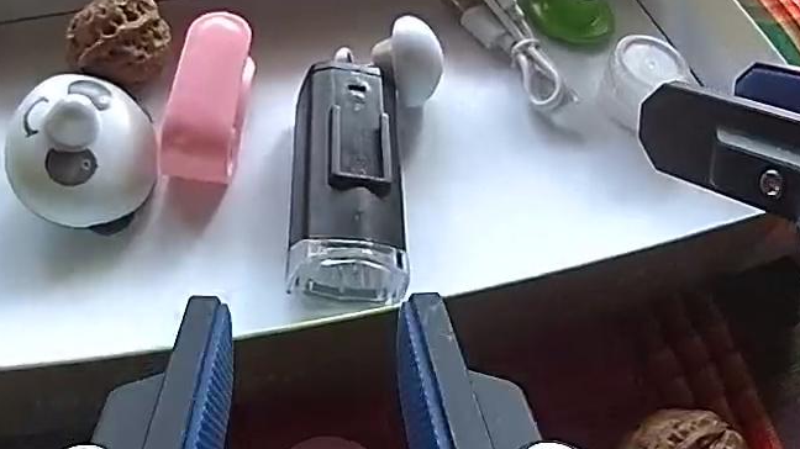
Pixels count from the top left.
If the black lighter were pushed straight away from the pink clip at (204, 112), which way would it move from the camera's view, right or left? right
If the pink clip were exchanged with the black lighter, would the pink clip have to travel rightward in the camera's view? yes
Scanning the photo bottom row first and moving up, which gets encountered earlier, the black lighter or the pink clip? the black lighter
